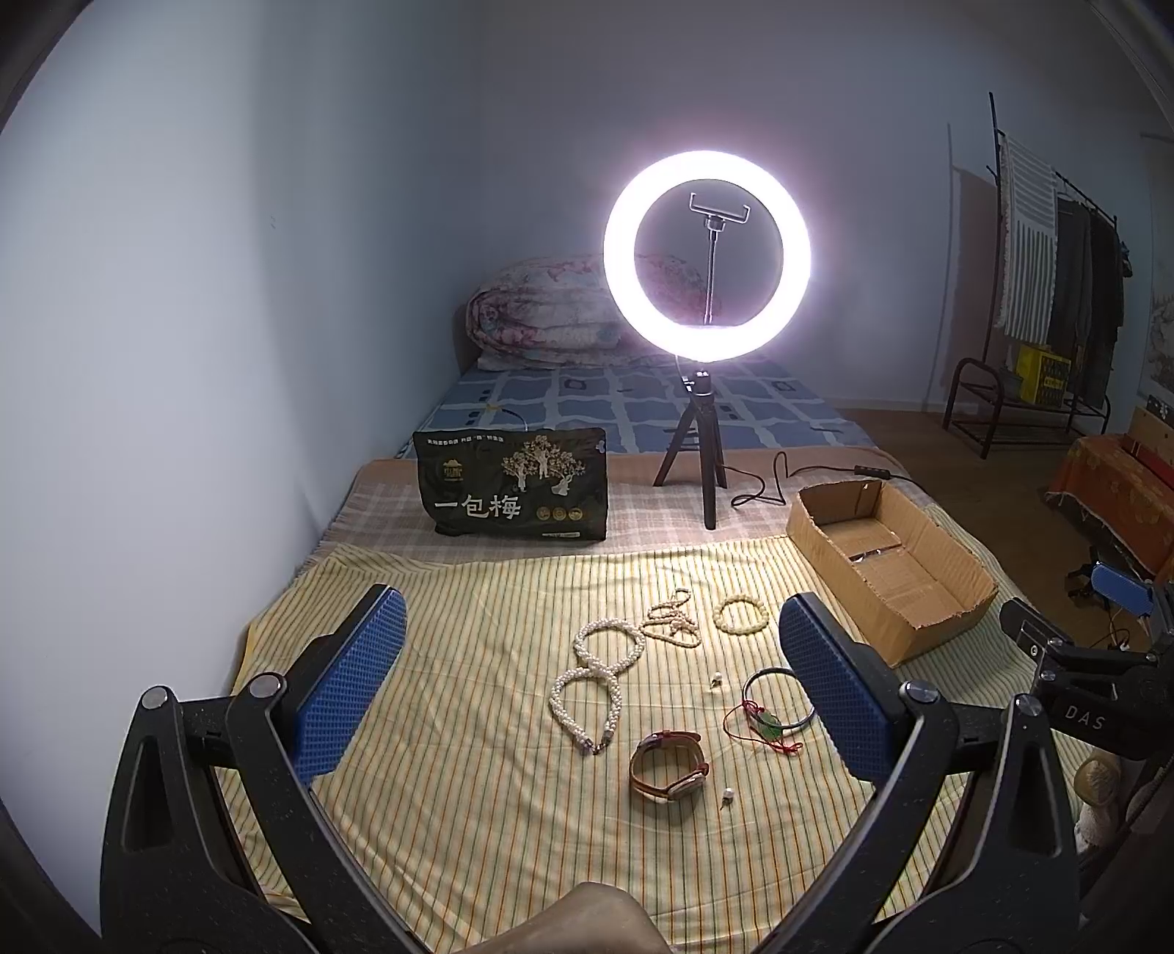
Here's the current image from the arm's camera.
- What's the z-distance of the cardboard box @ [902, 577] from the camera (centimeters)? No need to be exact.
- 45 centimeters.
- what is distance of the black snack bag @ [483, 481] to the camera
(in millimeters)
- 547 millimeters.
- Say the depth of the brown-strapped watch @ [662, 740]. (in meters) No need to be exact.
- 0.30 meters.
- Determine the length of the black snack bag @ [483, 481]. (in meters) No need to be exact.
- 0.24 meters.
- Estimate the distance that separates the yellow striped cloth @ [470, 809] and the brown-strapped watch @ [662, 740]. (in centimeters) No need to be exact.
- 16 centimeters.
